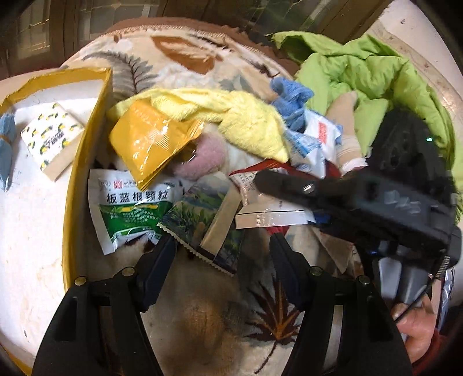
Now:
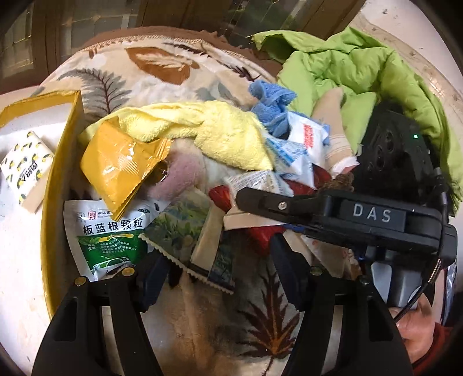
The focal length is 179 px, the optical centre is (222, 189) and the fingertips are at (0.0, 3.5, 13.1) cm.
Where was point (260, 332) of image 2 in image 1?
[267, 315]
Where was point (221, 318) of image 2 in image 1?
[235, 293]
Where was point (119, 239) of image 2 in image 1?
[143, 209]
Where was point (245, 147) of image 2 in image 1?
[266, 136]
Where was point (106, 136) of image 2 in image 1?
[139, 113]
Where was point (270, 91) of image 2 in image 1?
[290, 87]
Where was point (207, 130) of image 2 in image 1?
[233, 116]
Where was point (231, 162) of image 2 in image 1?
[251, 148]
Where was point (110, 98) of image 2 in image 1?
[138, 80]
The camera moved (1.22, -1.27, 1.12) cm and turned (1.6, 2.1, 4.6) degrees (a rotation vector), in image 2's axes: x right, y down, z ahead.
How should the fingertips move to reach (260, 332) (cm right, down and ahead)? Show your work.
Match in image 1: (267, 315)
Lens distortion: too large to triangulate
Depth ≈ 12.7 cm
Right of the camera ≈ 3.6 cm
Down from the camera ≈ 13.7 cm
From the fingertips = (right, down, depth) - fingertips = (3.6, 13.7, 12.7) - (0.0, 3.5, 13.1) = (3.6, 10.2, -0.4) cm
Between the fingers? no
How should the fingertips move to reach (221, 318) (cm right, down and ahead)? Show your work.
Match in image 1: (235, 293)
Lens distortion: too large to triangulate
Depth ≈ 11.4 cm
Right of the camera ≈ -0.1 cm
Down from the camera ≈ 10.1 cm
From the fingertips = (right, down, depth) - fingertips = (-0.1, 10.1, 11.4) - (0.0, 3.5, 13.1) = (-0.1, 6.6, -1.7) cm
Between the fingers? no
